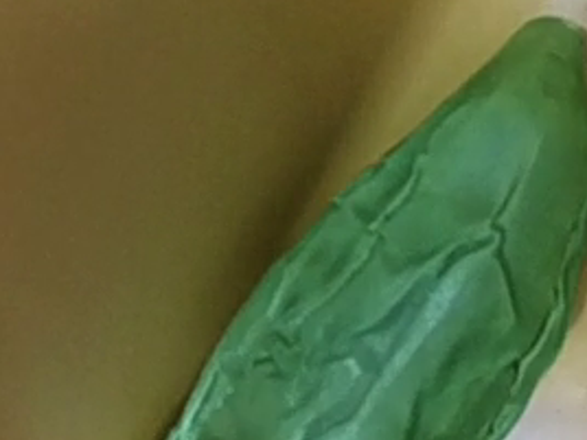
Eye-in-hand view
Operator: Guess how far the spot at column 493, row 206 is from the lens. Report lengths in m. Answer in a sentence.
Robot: The camera's distance to the spot at column 493, row 206 comes out to 0.089 metres.
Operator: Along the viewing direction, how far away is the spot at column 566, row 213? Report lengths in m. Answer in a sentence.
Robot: Seen from the camera, the spot at column 566, row 213 lies at a depth of 0.093 metres.
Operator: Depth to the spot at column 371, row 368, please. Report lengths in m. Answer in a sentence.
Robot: Looking through the camera, the spot at column 371, row 368 is about 0.089 metres away.
